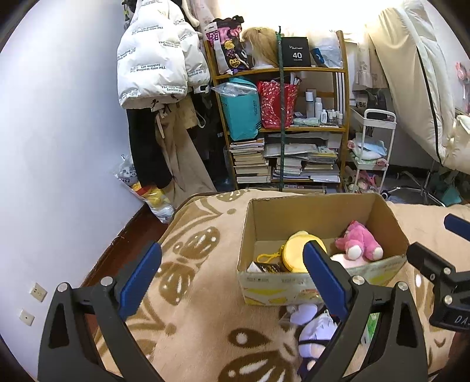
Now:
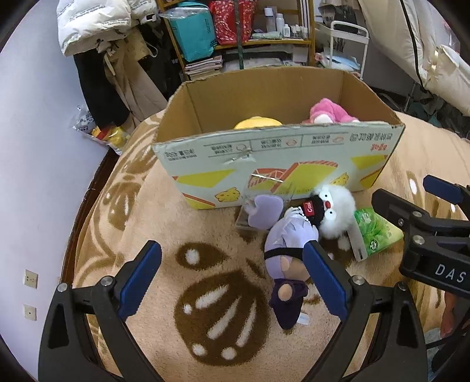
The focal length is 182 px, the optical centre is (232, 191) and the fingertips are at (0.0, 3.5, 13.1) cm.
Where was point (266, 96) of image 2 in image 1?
[313, 217]
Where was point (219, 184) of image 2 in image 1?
[275, 294]
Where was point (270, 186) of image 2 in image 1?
[309, 296]
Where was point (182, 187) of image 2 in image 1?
[247, 293]
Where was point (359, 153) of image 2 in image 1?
[376, 275]
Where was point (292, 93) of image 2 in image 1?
[333, 215]
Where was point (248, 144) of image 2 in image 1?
[305, 279]
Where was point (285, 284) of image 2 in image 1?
[312, 361]
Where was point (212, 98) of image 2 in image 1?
[270, 216]
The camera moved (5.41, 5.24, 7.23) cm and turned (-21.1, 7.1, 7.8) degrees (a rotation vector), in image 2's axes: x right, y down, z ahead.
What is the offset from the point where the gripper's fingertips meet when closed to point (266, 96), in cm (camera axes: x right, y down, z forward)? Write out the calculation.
Match in image 1: (313, 217)
Lens distortion: too large to triangulate
Depth by eye: about 23.3 cm
Right of the camera: about 4.9 cm
Down from the camera: about -13.7 cm
Offset = (right, down, depth) - fingertips = (4.9, -13.7, 23.3) - (0.0, 3.5, 13.1) = (4.9, -17.2, 10.2) cm
If I closed now, would that point be between the fingertips? no
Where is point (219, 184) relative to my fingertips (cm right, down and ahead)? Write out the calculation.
Match in image 1: (275, 294)
Lens distortion: too large to triangulate
Depth by eye: about 17.6 cm
Right of the camera = (x - centre x) * depth / focal length = (219 - 232) * 17.6 / 182 = -1.3 cm
Down from the camera = (y - centre y) * depth / focal length = (184 - 191) * 17.6 / 182 = -0.7 cm
Offset = (right, down, depth) - fingertips = (-1.3, -0.7, 17.6) - (0.0, 3.5, 13.1) = (-1.3, -4.2, 4.5) cm
If I closed now, would that point be between the fingertips? no
